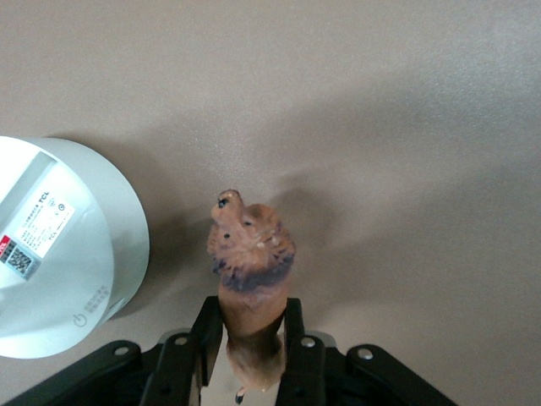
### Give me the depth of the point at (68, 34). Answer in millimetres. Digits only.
179

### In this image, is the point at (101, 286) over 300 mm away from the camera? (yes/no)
no

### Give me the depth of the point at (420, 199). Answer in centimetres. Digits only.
17.4

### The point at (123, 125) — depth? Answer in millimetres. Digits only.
184

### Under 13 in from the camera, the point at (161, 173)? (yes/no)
yes

